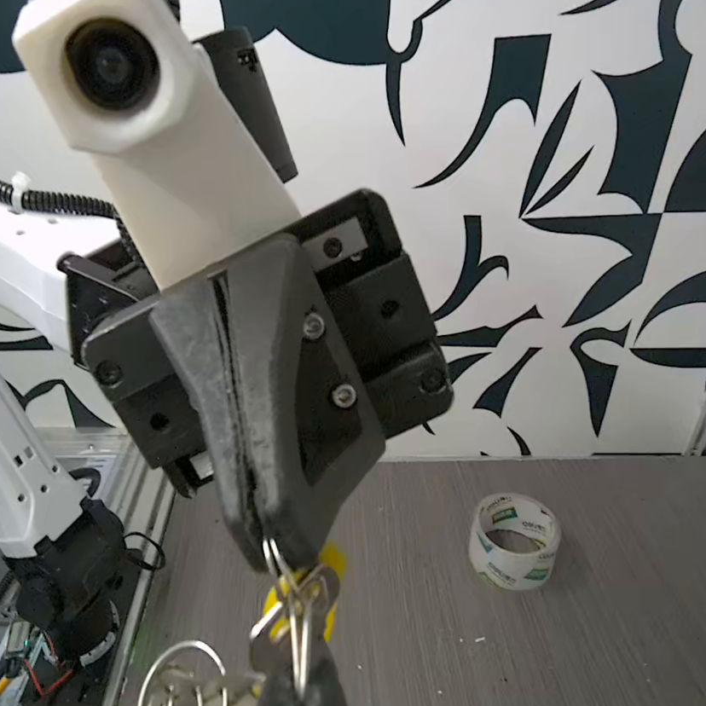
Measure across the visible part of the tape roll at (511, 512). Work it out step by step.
Physical span ≈ 10.1 cm
Edge pixels: (503, 588), (524, 495)
Apparent span = √((524 - 503)² + (588 - 495)²) = 95 px
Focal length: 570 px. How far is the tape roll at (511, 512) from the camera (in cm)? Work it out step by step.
Distance from the camera = focal length · physical span / apparent span = 570 · 10.1 / 95 = 60.6 cm
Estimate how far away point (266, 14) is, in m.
0.58
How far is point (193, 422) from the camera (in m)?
0.18
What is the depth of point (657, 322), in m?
0.74
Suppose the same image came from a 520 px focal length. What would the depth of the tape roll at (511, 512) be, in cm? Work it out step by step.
Distance from the camera = focal length · physical span / apparent span = 520 · 10.1 / 95 = 55.3 cm
